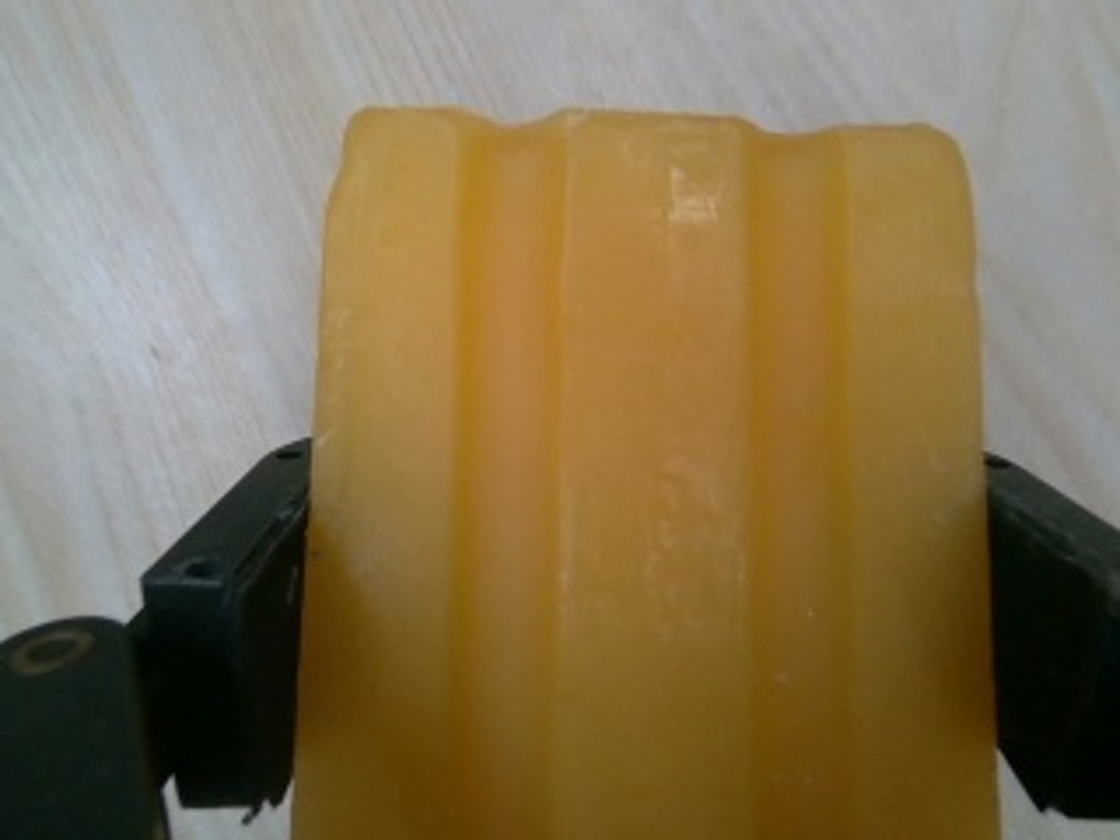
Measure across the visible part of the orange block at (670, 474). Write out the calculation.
Physical size ~ 6.7 cm
Endpoints: (313, 474), (981, 474)
Apparent size = 981 - 313 = 668 px
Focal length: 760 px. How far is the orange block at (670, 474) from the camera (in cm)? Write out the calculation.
Depth = focal length * physical size / apparent size = 760 * 6.7 / 668 = 7.6 cm
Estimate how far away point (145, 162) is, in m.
0.124
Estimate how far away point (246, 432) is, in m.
0.119
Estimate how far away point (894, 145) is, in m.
0.079
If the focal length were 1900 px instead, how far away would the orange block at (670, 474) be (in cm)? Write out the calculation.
Depth = focal length * physical size / apparent size = 1900 * 6.7 / 668 = 19.1 cm
